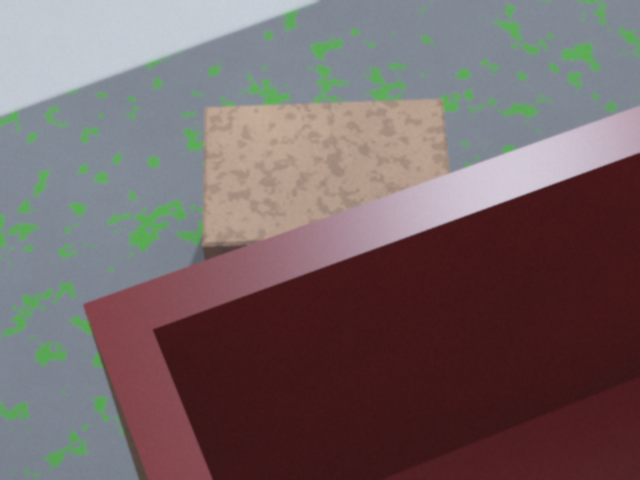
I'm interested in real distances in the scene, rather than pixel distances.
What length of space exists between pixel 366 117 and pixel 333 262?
120 millimetres

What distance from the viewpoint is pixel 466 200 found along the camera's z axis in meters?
0.275

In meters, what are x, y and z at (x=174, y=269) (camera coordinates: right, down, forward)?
(-0.043, 0.009, 0.409)

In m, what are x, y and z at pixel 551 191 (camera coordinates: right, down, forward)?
(0.046, -0.010, 0.279)

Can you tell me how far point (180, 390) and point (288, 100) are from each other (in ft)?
0.575

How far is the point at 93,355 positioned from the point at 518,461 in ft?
0.399

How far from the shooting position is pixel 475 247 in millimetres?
286

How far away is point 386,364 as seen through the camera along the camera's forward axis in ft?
1.029

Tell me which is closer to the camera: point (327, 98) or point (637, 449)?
point (637, 449)

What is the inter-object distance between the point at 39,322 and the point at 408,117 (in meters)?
0.121

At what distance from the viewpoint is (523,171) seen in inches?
10.98

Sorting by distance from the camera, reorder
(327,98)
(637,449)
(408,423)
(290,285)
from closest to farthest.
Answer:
(290,285), (408,423), (637,449), (327,98)

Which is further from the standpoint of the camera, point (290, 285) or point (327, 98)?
point (327, 98)

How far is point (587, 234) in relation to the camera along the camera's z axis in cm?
30.1

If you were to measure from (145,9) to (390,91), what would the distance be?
50.98 inches

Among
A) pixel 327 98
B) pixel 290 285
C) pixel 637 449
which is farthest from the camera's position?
pixel 327 98

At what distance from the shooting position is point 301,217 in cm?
36.4

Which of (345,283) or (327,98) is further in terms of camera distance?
(327,98)

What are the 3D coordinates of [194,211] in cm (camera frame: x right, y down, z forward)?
(-3.8, -0.9, 42.0)

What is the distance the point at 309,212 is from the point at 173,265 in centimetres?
6.2

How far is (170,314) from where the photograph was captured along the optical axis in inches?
10.34

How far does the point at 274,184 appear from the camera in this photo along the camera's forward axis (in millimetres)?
370

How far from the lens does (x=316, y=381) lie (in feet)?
1.005
